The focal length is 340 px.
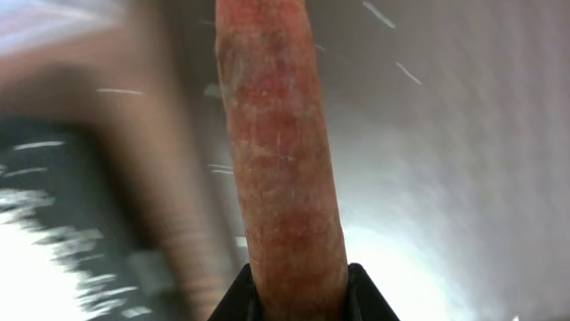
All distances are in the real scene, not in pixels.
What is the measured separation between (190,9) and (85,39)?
5.7 cm

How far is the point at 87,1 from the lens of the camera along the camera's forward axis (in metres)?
0.172

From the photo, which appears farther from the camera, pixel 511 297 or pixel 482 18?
pixel 511 297

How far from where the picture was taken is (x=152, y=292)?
0.199 metres

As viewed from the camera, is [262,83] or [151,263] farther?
[151,263]

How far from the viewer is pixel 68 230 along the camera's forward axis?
19.4 centimetres

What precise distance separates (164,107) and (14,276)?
0.441ft

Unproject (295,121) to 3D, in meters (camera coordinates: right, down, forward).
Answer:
(0.002, -0.008, 0.068)

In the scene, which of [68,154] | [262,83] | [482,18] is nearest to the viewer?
[262,83]

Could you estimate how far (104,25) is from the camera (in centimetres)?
17.4

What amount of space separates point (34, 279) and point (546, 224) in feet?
0.961

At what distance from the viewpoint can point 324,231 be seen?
7.1 centimetres

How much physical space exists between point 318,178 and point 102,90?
15.6 cm

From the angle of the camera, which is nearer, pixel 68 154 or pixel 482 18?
pixel 482 18

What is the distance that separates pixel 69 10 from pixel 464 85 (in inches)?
8.02

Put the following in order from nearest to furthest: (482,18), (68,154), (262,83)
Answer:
(262,83) → (482,18) → (68,154)

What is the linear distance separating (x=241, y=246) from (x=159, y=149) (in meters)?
0.069

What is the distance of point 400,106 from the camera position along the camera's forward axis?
0.173m

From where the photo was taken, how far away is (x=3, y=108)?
0.184 metres

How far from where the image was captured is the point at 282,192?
0.069m

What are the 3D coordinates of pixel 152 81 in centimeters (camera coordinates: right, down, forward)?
(-6.9, -4.1, 17.9)

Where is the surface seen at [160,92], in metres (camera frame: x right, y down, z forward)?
(-0.065, -0.036, 0.180)

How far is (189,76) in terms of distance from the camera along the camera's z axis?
0.576ft
